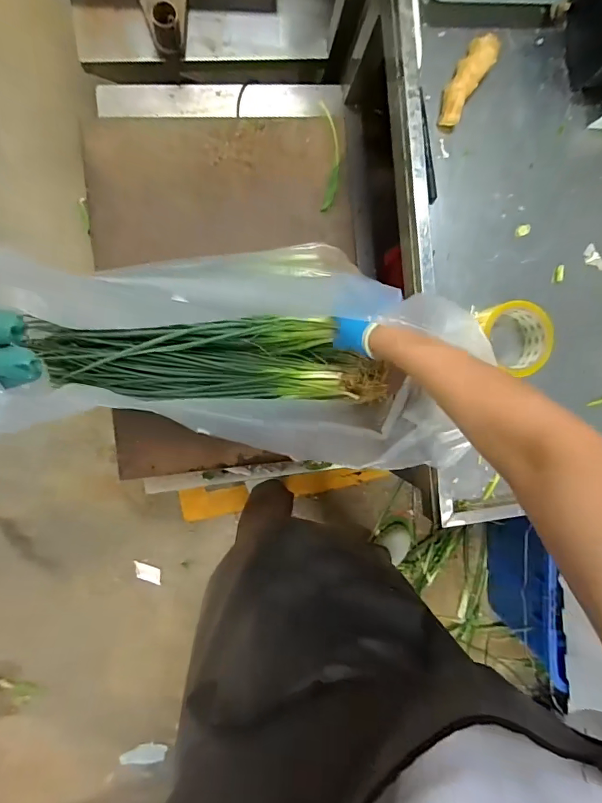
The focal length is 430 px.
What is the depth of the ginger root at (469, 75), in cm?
54.7
